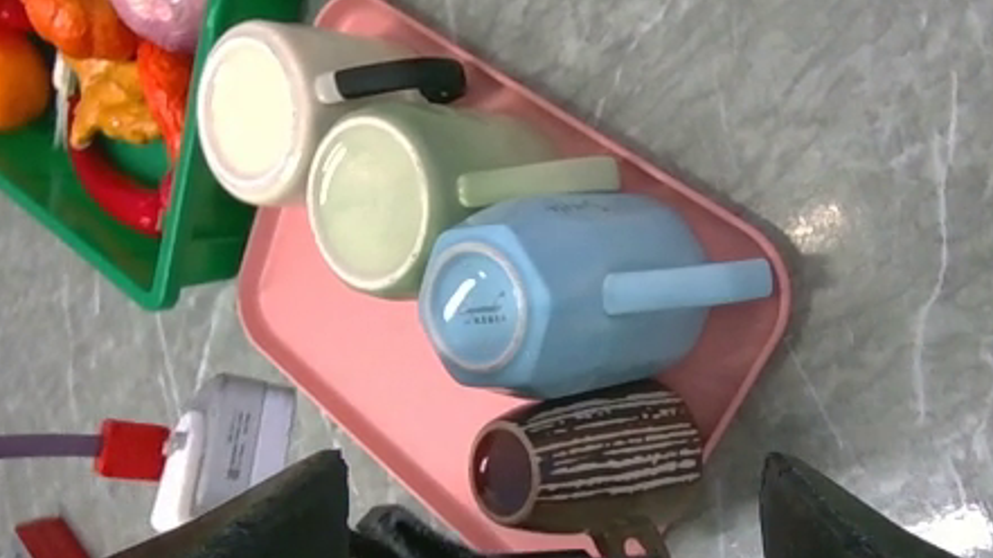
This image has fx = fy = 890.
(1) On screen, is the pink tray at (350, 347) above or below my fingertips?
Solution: Above.
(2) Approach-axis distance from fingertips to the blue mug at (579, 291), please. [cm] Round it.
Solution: Approximately 14 cm.
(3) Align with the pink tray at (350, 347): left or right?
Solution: Left.
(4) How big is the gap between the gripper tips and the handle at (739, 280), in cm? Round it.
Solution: Approximately 20 cm.
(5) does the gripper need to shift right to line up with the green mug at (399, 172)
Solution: No.
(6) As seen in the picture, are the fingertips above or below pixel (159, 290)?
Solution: Below.
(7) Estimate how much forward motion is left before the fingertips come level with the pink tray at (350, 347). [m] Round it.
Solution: Approximately 0.25 m.
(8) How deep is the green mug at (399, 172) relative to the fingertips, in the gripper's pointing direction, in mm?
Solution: Approximately 205 mm.
